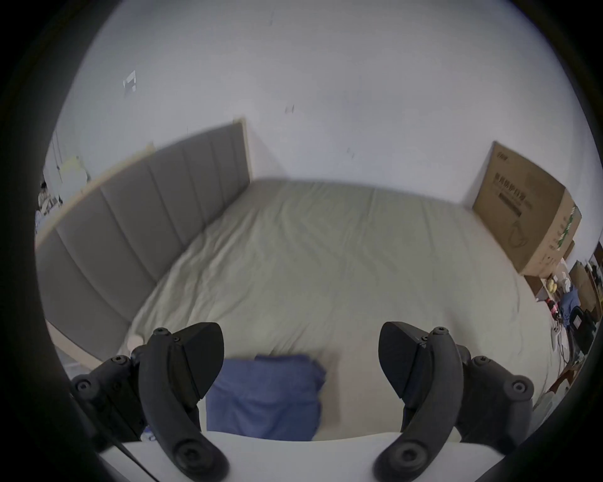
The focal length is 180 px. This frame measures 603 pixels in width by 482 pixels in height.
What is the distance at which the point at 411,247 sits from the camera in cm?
56.1

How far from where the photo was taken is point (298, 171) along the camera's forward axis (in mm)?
1022

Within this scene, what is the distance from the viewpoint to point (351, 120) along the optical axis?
2.500 feet

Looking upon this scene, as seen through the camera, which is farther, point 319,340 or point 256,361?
point 319,340

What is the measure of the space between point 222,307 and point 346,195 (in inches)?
28.51

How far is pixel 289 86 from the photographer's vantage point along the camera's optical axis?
693mm

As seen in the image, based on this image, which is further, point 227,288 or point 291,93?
point 291,93

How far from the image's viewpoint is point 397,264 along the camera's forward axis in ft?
1.659

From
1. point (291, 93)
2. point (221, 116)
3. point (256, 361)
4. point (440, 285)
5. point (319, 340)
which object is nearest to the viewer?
point (256, 361)

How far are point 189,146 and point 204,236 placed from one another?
351 millimetres

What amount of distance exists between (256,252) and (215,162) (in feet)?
1.494

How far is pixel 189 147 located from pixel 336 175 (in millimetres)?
783

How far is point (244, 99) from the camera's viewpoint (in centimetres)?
76.1

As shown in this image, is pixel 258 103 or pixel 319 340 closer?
pixel 319 340

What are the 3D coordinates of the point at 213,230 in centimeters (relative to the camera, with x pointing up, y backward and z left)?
(4.4, -65.2, 35.2)

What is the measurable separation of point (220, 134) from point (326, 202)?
0.584m

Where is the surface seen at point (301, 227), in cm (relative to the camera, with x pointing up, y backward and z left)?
(5.1, -65.0, 0.1)

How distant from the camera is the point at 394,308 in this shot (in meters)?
0.397

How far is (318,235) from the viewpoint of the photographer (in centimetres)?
61.6

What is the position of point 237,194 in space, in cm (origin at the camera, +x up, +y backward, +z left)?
(25.2, -89.0, 34.3)

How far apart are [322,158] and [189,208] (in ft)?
2.413

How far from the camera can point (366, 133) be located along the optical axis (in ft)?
2.597

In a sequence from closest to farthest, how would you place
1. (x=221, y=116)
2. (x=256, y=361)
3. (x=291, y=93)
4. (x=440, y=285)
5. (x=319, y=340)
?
(x=256, y=361)
(x=319, y=340)
(x=440, y=285)
(x=291, y=93)
(x=221, y=116)
